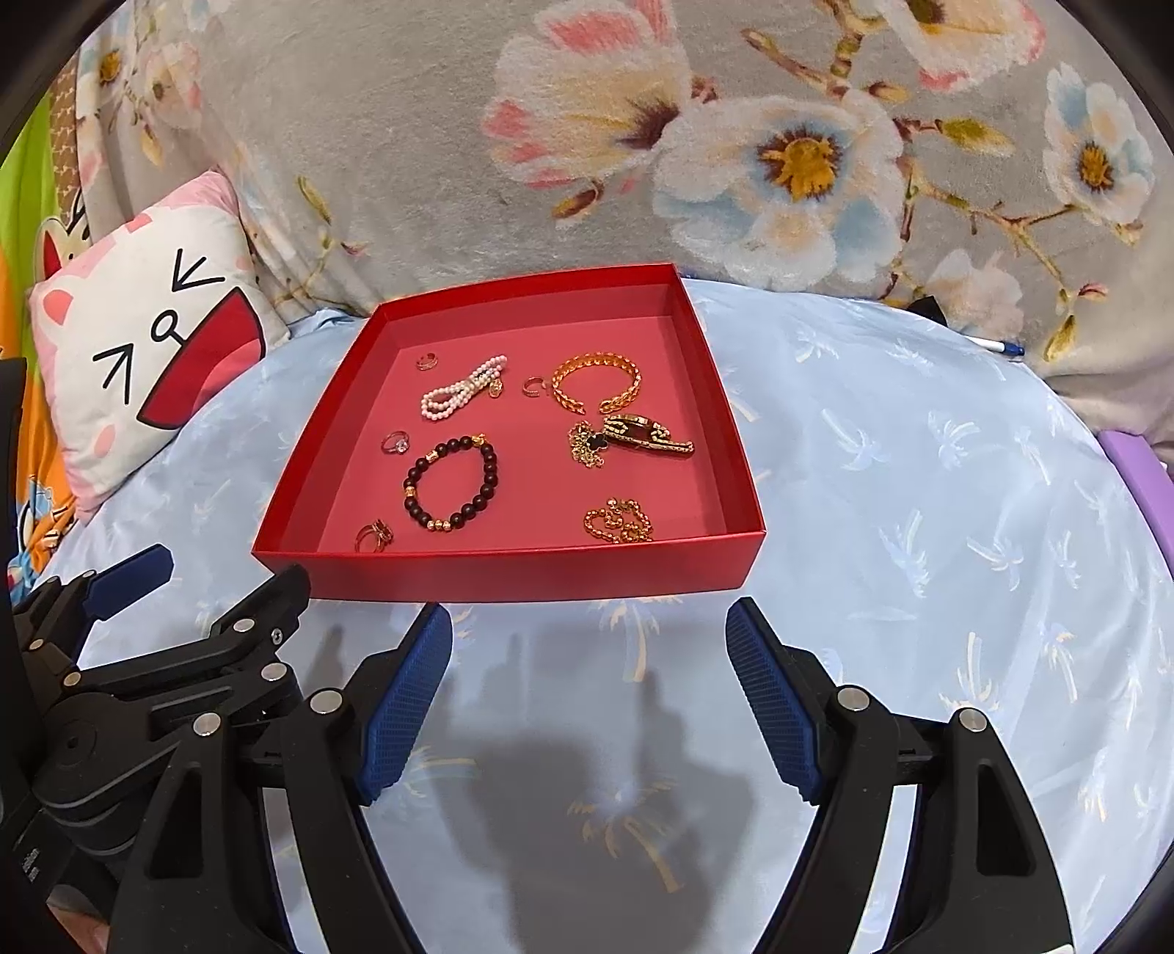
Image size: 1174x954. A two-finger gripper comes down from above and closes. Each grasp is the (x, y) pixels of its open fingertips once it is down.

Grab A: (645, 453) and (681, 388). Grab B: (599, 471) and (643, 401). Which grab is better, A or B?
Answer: B

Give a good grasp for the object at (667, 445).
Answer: [[626, 472], [656, 410]]

